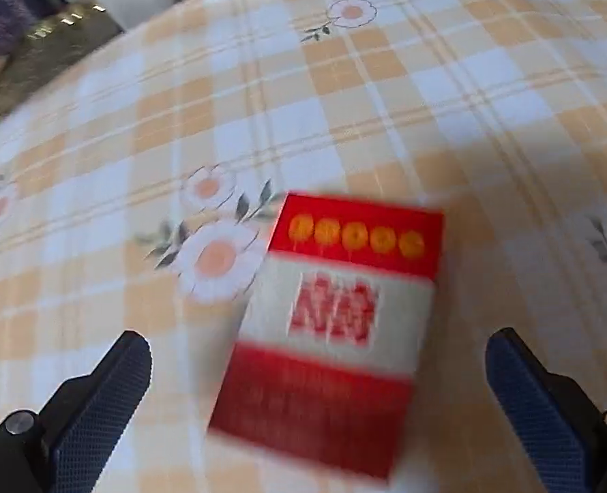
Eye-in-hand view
In this picture, how far from the camera is the spot at (277, 172)?
[a] 7.3 inches
[b] 10.6 inches
[c] 5.0 inches
[d] 3.4 inches
Answer: [a] 7.3 inches
For my depth test, please say which of the spot at (188, 445) and the spot at (78, 489) is the farther object.
[a] the spot at (78, 489)
[b] the spot at (188, 445)
Answer: [b] the spot at (188, 445)
Work out how far the spot at (453, 58) is from the camera's viewpoint.
[a] 2.0 inches
[b] 1.1 inches
[c] 4.0 inches
[d] 7.8 inches
Answer: [d] 7.8 inches
Given the spot at (215, 369) and the spot at (404, 108), return the one closer to the camera.
[a] the spot at (404, 108)
[b] the spot at (215, 369)
Answer: [b] the spot at (215, 369)
How far is the spot at (215, 202) from where the picture was taken?
[a] 7.2 inches
[b] 4.7 inches
Answer: [a] 7.2 inches
In the actual world, the spot at (453, 58) is how far from the spot at (215, 369)?
[a] 16.6 inches
[b] 11.2 inches
[c] 7.5 inches
Answer: [c] 7.5 inches
